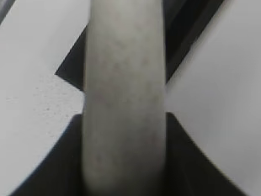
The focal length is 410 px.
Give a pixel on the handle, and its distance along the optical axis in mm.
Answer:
(123, 43), 85 mm

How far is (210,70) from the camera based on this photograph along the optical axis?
0.333m

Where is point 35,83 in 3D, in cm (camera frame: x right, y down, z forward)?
(-7.5, -1.2, 32.9)

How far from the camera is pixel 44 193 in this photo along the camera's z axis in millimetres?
81

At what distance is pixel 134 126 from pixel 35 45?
251 mm

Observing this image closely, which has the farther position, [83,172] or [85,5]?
[85,5]

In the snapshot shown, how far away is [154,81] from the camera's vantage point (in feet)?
0.290

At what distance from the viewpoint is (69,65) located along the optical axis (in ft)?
1.060

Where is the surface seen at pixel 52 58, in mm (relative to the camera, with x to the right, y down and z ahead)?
(-62, -31, 325)

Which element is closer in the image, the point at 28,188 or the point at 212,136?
the point at 28,188

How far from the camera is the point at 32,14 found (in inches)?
12.40

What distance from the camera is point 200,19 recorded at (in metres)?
0.197

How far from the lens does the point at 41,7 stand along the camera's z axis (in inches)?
12.35

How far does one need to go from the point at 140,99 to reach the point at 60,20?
0.244 meters

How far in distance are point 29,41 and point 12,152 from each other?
0.304 feet

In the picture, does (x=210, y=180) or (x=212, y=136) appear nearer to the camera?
(x=210, y=180)

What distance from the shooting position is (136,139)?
0.287ft

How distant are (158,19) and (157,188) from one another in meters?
0.037
